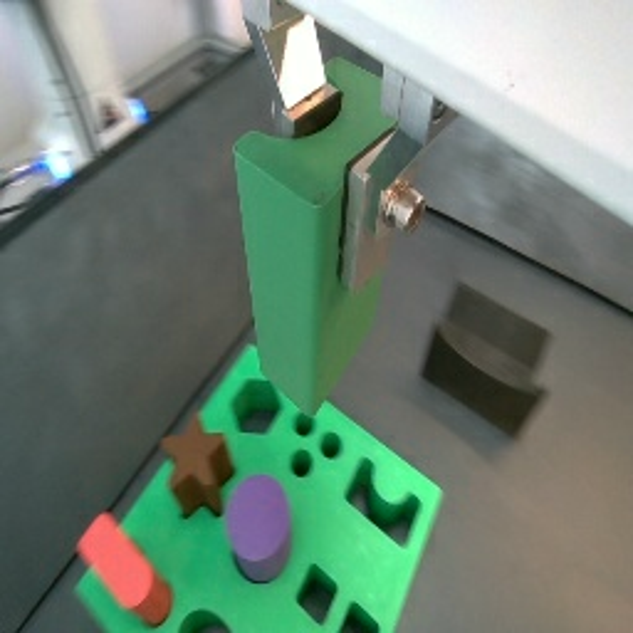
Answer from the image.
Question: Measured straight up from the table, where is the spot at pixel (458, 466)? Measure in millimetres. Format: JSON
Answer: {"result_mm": 0}

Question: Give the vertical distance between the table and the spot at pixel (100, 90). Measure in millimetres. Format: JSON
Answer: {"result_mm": 138}

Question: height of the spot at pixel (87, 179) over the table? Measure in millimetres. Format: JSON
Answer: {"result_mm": 161}

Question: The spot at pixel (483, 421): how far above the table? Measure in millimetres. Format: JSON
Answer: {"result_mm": 0}

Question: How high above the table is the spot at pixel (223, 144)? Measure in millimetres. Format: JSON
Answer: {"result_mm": 121}

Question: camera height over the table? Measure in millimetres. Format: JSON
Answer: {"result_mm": 400}

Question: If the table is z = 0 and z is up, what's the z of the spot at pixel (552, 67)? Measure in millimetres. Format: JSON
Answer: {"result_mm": 371}

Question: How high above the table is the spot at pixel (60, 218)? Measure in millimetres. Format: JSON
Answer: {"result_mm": 153}

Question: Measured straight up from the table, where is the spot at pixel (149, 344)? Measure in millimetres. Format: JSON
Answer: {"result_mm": 54}

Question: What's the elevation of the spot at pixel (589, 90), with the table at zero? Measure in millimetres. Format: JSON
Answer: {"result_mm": 371}

